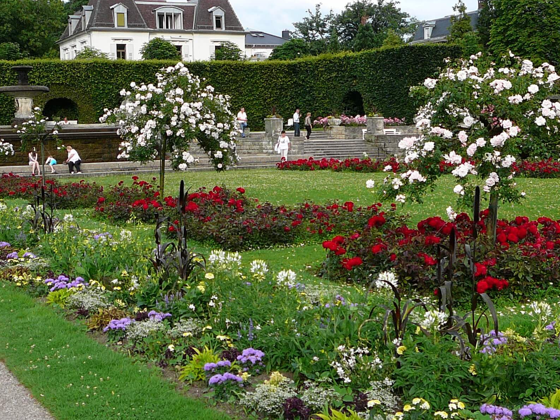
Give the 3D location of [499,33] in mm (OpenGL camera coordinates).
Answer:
(13900, 11218, -46201)

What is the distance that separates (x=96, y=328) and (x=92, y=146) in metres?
19.9

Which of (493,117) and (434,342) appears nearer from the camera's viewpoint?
(434,342)

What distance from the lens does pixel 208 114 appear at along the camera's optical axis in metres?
11.6

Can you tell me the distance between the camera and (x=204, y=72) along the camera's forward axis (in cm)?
3494

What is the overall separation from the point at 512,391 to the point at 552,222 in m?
4.59

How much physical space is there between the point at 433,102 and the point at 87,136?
62.8 feet

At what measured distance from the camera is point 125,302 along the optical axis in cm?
609

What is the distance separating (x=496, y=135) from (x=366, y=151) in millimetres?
22310

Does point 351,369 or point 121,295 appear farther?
point 121,295

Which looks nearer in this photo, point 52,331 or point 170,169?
point 52,331

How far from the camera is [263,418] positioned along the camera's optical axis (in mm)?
3970

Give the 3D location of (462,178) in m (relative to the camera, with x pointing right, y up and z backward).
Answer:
(1.76, 0.30, -7.01)

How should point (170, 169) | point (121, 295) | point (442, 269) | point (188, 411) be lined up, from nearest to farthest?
point (188, 411)
point (442, 269)
point (121, 295)
point (170, 169)

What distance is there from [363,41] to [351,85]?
21.2 metres

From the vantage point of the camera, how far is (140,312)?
18.7 feet

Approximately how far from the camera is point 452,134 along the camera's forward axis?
701 cm

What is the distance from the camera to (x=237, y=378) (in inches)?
168

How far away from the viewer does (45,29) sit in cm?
5654

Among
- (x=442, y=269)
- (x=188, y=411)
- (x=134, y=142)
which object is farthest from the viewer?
(x=134, y=142)

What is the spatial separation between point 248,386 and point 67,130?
22.4 metres

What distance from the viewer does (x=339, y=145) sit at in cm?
2937

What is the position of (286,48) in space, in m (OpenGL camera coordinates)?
(0.43, 11.06, -49.39)
